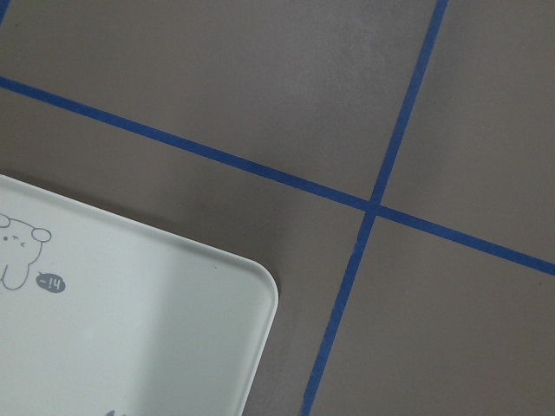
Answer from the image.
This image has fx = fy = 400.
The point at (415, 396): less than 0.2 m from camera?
No.
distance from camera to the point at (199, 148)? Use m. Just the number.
0.376
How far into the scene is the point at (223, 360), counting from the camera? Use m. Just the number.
0.361
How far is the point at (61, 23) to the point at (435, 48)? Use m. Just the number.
0.360
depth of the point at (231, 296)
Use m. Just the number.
0.364
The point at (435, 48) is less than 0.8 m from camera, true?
Yes.
